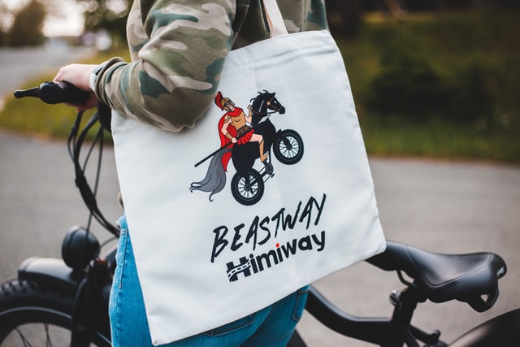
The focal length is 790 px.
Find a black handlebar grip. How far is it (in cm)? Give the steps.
Position in the image: (55, 93)
Edge pixels: (15, 91), (88, 94)
Size in pixels = √((88 - 15)² + (94 - 91)²) = 73 px
Physical size ≈ 13.2 cm
Depth = focal length · physical size / size in pixels = 790 · 13.2 / 73 = 142.8 cm
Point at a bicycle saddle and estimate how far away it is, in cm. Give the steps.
Position in the image: (447, 274)
Edge pixels: (370, 258), (497, 285)
Size in pixels = √((497 - 370)² + (285 - 258)²) = 130 px
Physical size ≈ 25.2 cm
Depth = focal length · physical size / size in pixels = 790 · 25.2 / 130 = 153.1 cm
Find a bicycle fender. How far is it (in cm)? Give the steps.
Position in the image: (49, 273)
Edge pixels: (19, 266), (80, 280)
Size in pixels = √((80 - 19)² + (280 - 266)²) = 63 px
Physical size ≈ 13.4 cm
Depth = focal length · physical size / size in pixels = 790 · 13.4 / 63 = 168.0 cm
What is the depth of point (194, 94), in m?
1.229
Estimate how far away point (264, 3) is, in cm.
129.7
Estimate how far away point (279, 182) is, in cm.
134.0
